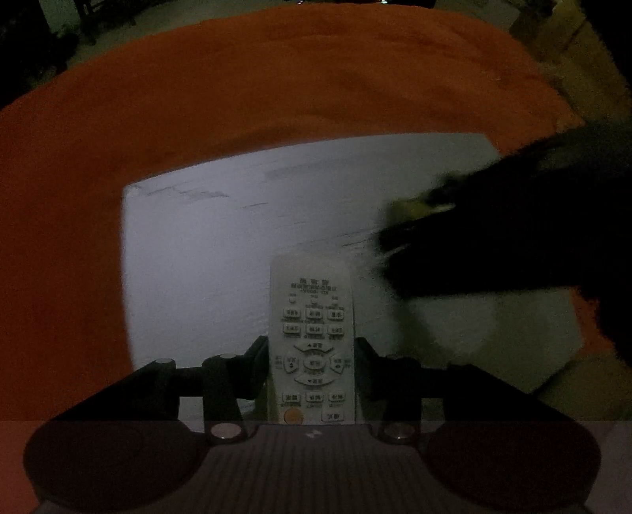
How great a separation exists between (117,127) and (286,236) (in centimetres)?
24.8

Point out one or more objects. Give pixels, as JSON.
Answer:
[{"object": "remote", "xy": [312, 340]}, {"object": "white board", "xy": [197, 257]}]

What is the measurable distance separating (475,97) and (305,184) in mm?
307

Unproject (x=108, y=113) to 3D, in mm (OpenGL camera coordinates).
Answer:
(-251, 201, -249)

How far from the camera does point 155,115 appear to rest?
0.251 m

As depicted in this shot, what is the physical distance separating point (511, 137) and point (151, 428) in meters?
0.451

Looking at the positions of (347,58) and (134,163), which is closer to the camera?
(134,163)

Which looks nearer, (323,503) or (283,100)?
(323,503)

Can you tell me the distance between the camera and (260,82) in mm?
274

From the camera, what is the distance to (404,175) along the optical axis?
0.246 m

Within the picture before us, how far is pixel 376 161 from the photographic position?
0.248 metres

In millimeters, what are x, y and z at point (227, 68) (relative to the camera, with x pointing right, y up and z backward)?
(-106, 254, -279)

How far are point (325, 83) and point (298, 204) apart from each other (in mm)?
174

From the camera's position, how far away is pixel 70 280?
196 mm

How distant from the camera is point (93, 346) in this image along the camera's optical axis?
0.186m

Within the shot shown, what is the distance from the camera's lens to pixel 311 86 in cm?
27.8

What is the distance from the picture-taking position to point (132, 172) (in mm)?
230

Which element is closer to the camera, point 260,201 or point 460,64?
point 260,201
